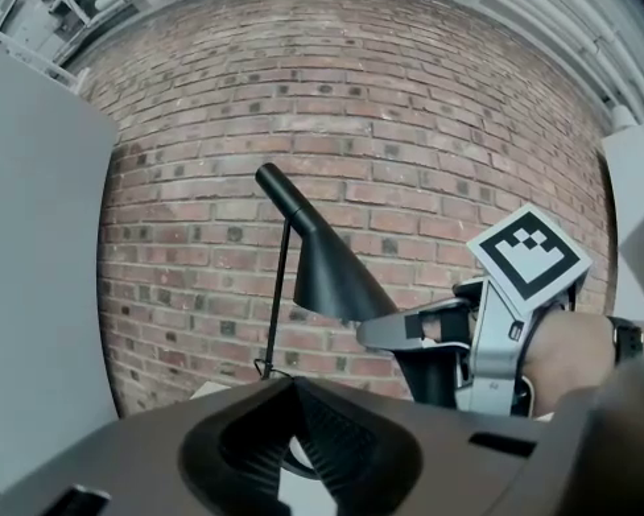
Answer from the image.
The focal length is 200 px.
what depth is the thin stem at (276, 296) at Looking through the camera, the thin stem at (276, 296) is about 306 mm away.
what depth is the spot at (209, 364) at Looking through the camera, the spot at (209, 364) is about 416 mm away.
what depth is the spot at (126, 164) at Looking through the camera, the spot at (126, 164) is about 427 mm away.
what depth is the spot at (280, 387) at Looking through the camera, the spot at (280, 387) is about 84 mm away.
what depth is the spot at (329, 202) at Looking through the camera, the spot at (329, 202) is about 454 mm away.
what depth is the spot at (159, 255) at Looking through the camera, the spot at (159, 255) is about 424 mm away.
